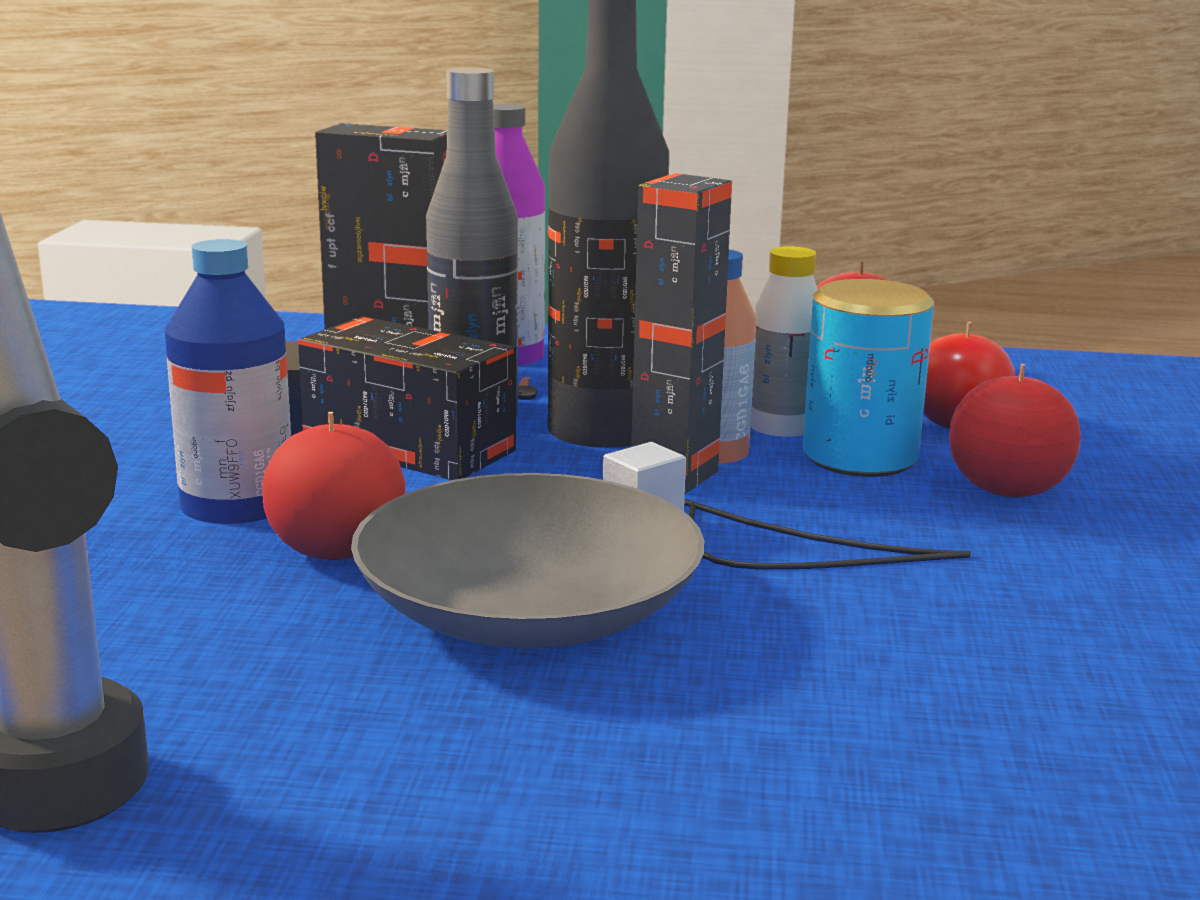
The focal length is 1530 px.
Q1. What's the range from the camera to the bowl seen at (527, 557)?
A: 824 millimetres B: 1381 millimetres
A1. A

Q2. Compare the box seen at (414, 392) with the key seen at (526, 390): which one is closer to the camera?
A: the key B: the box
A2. B

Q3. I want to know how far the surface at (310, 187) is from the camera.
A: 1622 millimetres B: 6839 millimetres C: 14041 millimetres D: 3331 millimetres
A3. D

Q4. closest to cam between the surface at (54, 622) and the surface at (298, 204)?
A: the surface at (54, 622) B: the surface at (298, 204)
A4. A

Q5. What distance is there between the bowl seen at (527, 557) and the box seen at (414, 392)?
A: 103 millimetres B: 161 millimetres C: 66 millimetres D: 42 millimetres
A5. B

